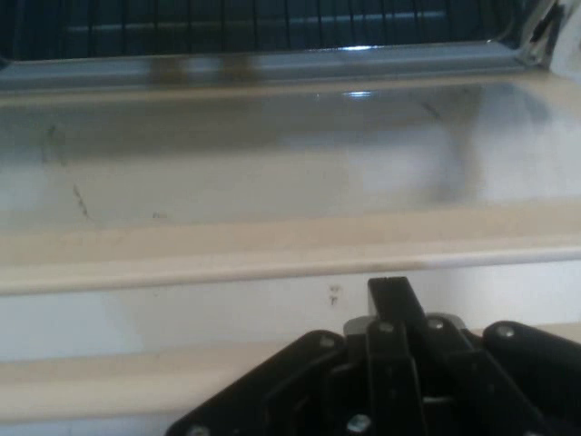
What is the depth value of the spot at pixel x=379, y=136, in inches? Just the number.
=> 16.4
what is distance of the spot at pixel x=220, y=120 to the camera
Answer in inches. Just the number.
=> 16.5
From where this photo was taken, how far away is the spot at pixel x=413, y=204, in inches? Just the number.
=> 15.7
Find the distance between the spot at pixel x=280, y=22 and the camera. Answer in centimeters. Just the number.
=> 42.6
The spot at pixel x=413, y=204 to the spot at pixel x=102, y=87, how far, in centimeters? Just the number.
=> 24.9
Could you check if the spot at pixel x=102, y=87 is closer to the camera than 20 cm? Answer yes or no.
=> No.
